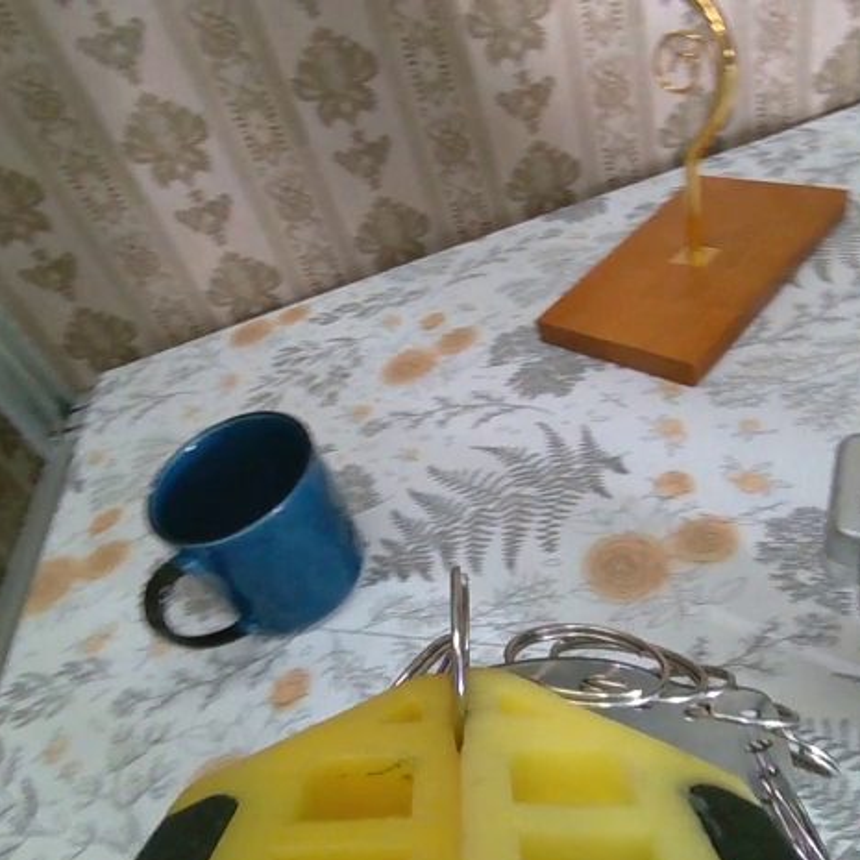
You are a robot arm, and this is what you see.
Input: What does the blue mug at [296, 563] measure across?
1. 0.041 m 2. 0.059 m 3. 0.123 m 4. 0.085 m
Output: 4. 0.085 m
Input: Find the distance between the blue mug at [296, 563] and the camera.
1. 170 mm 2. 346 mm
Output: 2. 346 mm
